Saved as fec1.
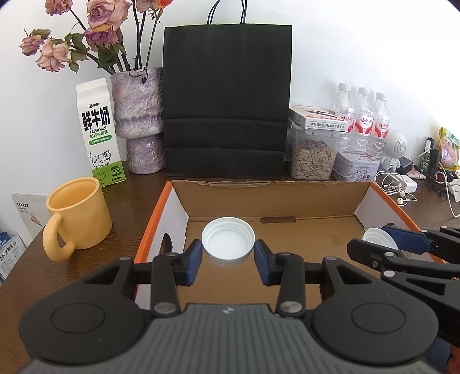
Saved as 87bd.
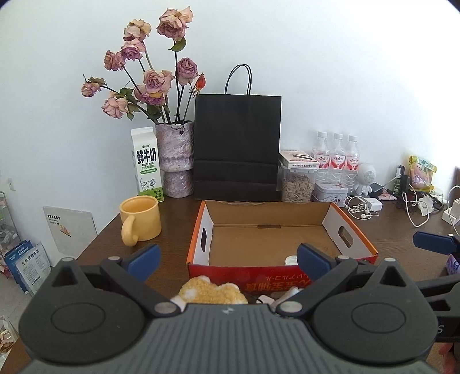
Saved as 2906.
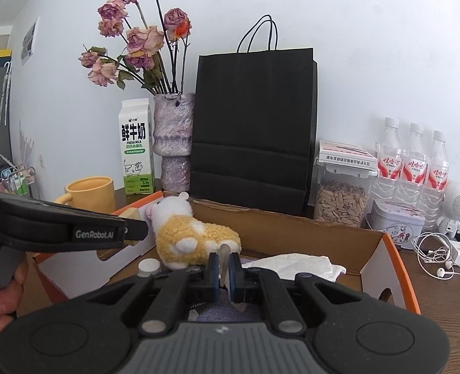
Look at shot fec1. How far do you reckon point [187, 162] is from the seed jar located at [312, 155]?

About 0.266 meters, straight-line.

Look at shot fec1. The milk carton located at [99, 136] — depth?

Roughly 0.371 meters.

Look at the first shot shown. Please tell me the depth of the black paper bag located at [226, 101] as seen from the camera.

Looks like 0.390 meters.

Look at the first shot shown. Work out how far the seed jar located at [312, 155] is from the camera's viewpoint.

It's roughly 0.425 meters from the lens.

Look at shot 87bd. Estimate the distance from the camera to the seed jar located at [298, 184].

The depth is 0.632 meters.

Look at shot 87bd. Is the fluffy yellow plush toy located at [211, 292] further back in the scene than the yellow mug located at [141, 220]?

No.

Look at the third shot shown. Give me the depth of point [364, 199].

Its depth is about 0.364 meters.

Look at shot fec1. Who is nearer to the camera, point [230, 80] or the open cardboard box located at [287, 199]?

The open cardboard box located at [287, 199] sits closer.

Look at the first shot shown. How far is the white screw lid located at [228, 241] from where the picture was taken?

It's roughly 0.155 meters from the lens.

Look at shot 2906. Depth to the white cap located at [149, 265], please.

The camera is 0.264 meters from the white cap located at [149, 265].

